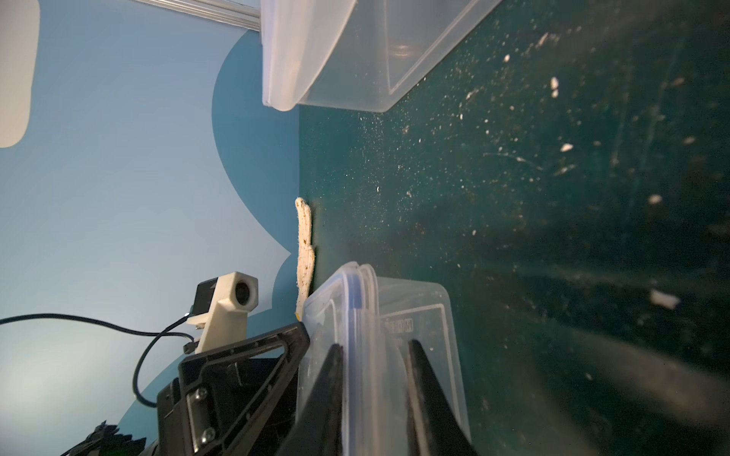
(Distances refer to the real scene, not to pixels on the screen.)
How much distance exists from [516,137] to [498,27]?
0.045m

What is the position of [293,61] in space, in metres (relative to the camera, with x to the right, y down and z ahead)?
(-0.038, -0.075, 0.133)

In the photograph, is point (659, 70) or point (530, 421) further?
point (530, 421)

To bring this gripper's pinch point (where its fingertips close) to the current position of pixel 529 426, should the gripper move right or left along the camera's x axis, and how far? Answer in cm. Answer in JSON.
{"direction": "right", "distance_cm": 5.7}

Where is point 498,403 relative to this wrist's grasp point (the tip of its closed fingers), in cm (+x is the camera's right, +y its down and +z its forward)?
(5.2, 1.9, 0.6)

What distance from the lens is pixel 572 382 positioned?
7.8 centimetres

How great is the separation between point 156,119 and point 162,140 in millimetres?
43

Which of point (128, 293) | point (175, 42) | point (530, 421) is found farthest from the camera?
point (175, 42)

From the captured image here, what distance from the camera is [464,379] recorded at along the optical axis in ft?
0.383

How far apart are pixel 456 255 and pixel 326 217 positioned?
0.262 metres

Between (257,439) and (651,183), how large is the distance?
0.223 m

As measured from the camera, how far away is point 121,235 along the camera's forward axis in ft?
1.728

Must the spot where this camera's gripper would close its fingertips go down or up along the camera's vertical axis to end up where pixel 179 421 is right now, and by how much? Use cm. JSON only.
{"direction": "down", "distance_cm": 5.8}

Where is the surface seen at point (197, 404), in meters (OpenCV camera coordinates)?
(-0.096, 0.099, 0.145)

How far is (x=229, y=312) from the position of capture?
0.701 feet

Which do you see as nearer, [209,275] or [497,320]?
[497,320]

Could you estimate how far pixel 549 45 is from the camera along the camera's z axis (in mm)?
85

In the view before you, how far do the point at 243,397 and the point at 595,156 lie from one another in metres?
0.205

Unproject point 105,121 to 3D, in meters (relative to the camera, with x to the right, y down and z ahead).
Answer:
(-0.537, -0.181, 0.526)

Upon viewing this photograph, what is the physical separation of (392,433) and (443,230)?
0.274 ft

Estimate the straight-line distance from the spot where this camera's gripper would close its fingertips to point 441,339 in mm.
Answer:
41

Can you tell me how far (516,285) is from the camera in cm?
9.5

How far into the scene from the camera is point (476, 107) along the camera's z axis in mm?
114

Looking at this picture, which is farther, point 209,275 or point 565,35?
point 209,275

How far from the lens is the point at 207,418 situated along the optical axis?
0.144 meters

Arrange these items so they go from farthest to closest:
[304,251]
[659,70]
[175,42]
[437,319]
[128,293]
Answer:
1. [175,42]
2. [128,293]
3. [304,251]
4. [437,319]
5. [659,70]

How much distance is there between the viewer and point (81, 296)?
50.1cm
